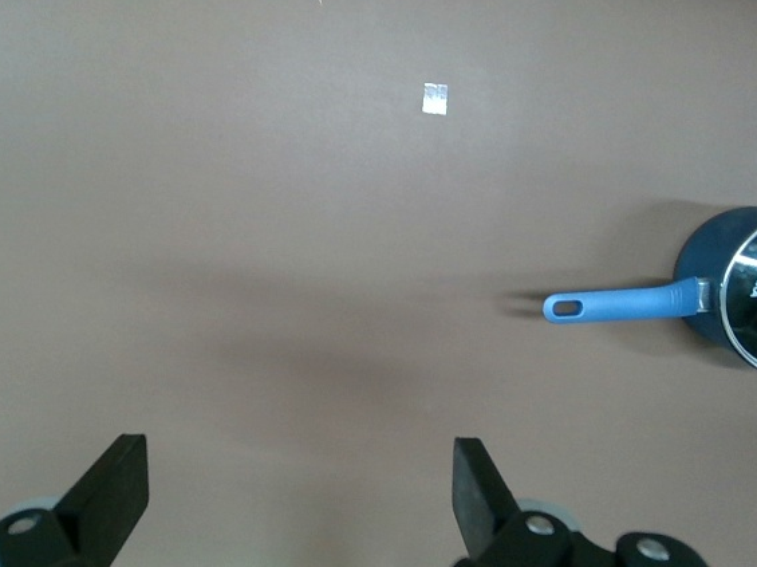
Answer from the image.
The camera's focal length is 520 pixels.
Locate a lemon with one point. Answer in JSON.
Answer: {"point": null}
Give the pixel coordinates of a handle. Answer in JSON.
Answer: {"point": [626, 306]}
